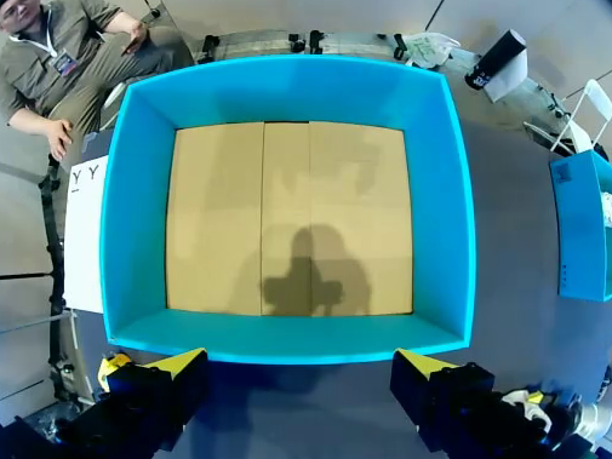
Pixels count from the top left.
### Say whether the spot at x=364, y=337 sits closer to the lens than the cardboard floor at x=219, y=202 does.
yes

### Let me know whether the spot at x=118, y=75 is farther from the camera than 55 in.
no

### How far is it from the cardboard floor at x=219, y=202 over to the spot at x=364, y=337?
roughly 10.0 in

### Taking depth into account, what's the distance between the spot at x=229, y=93 and the spot at x=118, y=75?
Looks like 39.3 in.

